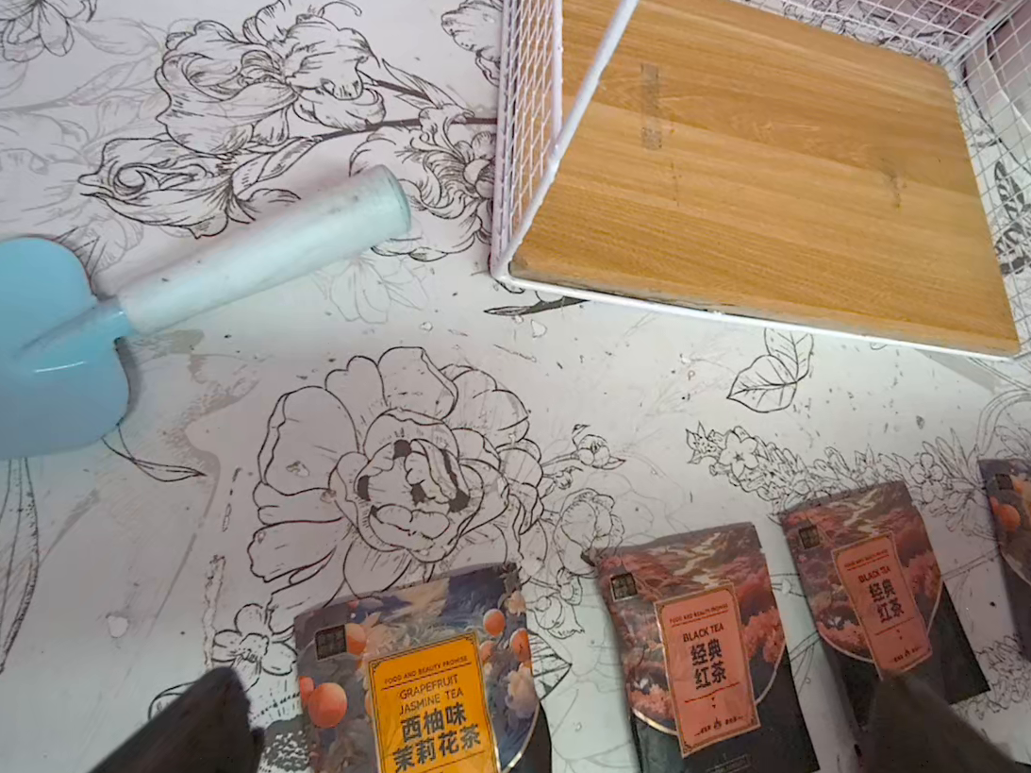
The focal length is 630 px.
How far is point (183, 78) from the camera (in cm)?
26.3
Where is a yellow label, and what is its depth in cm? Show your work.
Position in the image: (438, 746)
Opposite edges: (378, 749), (493, 731)
Apparent size = √((493 − 378)² + (749 − 731)²) = 116 px
Real size ≈ 3.6 cm
Depth = focal length × real size ÷ apparent size = 630 × 3.6 ÷ 116 = 19.6 cm
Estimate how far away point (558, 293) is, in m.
0.282
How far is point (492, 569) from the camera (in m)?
0.233
